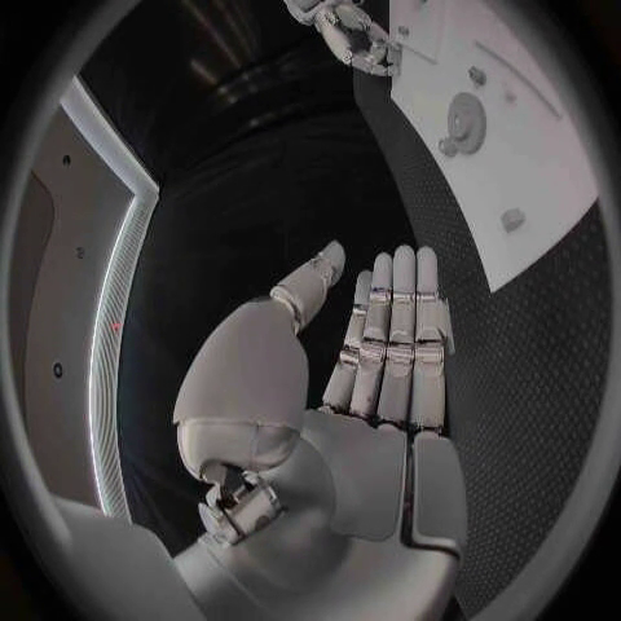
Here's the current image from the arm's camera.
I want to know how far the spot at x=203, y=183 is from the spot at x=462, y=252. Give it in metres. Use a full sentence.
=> Taking depth into account, the spot at x=203, y=183 and the spot at x=462, y=252 are 1.592 m apart.
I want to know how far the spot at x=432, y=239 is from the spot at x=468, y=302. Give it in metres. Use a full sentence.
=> Taking depth into account, the spot at x=432, y=239 and the spot at x=468, y=302 are 0.127 m apart.
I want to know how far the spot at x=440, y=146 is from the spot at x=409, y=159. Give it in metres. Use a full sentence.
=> Taking depth into account, the spot at x=440, y=146 and the spot at x=409, y=159 are 0.163 m apart.
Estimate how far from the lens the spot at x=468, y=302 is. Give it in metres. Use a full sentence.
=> The distance from the camera to the spot at x=468, y=302 is 0.198 m.
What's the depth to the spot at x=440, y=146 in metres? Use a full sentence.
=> The camera is separated from the spot at x=440, y=146 by 0.159 m.
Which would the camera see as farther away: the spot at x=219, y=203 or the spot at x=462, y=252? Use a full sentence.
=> In terms of distance to the camera, between the spot at x=219, y=203 and the spot at x=462, y=252 the larger belongs to the spot at x=219, y=203.
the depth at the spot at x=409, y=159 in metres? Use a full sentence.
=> The depth of the spot at x=409, y=159 is 0.293 m.
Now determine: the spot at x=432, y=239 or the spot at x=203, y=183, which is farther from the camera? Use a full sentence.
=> In this photo, of the spot at x=432, y=239 and the spot at x=203, y=183, the more distant one is the spot at x=203, y=183.
